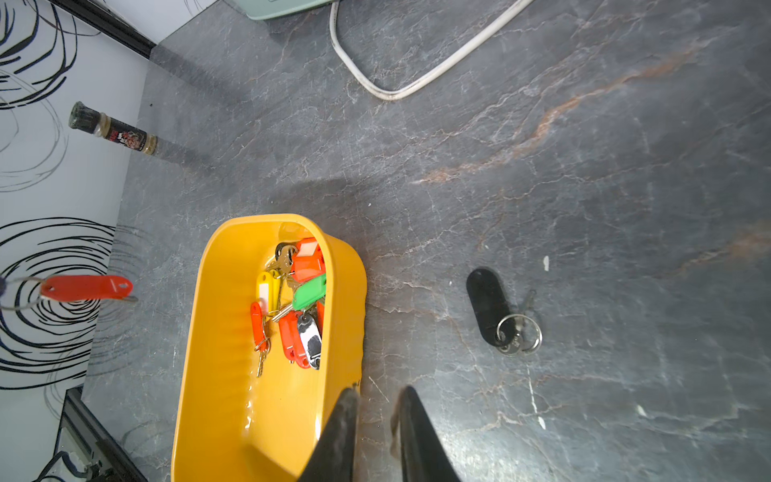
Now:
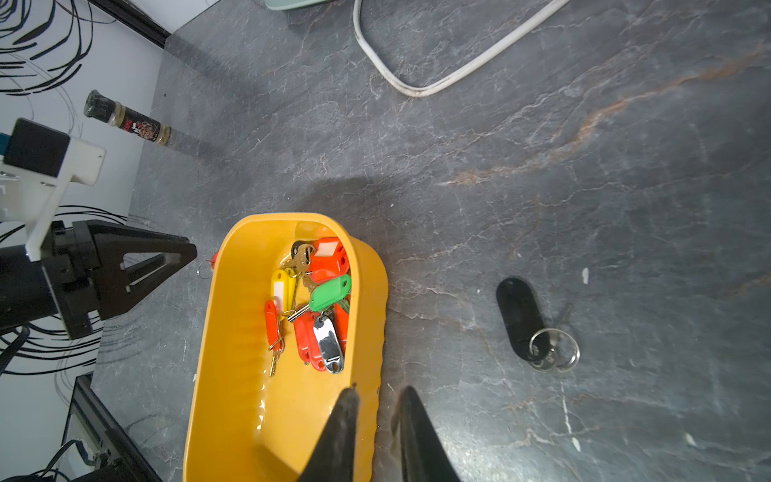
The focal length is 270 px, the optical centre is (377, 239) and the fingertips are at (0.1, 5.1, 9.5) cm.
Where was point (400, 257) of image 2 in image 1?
[378, 254]
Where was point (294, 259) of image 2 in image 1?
[278, 261]
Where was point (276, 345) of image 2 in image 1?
[262, 345]
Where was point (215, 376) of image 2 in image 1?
[202, 378]
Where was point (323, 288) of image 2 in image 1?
[305, 287]
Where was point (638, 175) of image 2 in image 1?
[590, 167]
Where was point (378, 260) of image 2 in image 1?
[357, 258]
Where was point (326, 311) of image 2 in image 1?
[309, 309]
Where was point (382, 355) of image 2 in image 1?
[362, 349]
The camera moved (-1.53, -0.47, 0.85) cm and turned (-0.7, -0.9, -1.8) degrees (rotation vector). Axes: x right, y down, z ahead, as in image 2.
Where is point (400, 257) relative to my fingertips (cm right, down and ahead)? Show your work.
Same point in image 1: (378, 254)
Lens distortion: small
Corrected for the turn = (378, 254) rotated by (0.7, 0.9, 1.8) degrees = (382, 251)
Shift in x = 382 - 400 = -18 px
Pixels from centre = 382 - 377 = 5 px
Depth = (focal length × move right - pixels from centre × move ahead) / shift = (270 × (-1.53) - 5 × 0.85) / (-18) = (-413.1 - 4.25) / (-18) = -417.35 / (-18) = 23.2 cm
Right of the camera = (x - centre x) × depth / focal length = (400 - 377) × 23.2 / 270 = 2.0 cm
Down from the camera = (y - centre y) × depth / focal length = (257 - 239) × 23.2 / 270 = 1.5 cm
From the fingertips = (right, down, depth) - fingertips = (2.0, 1.5, 23.2) - (0.1, 5.1, 9.5) = (1.9, -3.6, 13.7) cm
Between the fingers? no
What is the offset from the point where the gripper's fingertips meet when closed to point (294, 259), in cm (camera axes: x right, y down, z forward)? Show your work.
Same point in image 1: (278, 261)
Lens distortion: small
Corrected for the turn = (278, 261) rotated by (0.7, 0.9, 1.8) degrees = (282, 255)
Shift in x = 282 - 294 = -12 px
Pixels from centre = 282 - 377 = -95 px
Depth = (focal length × move right - pixels from centre × move ahead) / shift = (270 × (-1.53) - (-95) × 0.85) / (-12) = (-413.1 - (-80.75)) / (-12) = -332.35 / (-12) = 27.7 cm
Right of the camera ≈ -8.5 cm
Down from the camera ≈ 1.9 cm
From the fingertips = (right, down, depth) - fingertips = (-8.5, 1.9, 27.7) - (0.1, 5.1, 9.5) = (-8.6, -3.2, 18.2) cm
Between the fingers? no
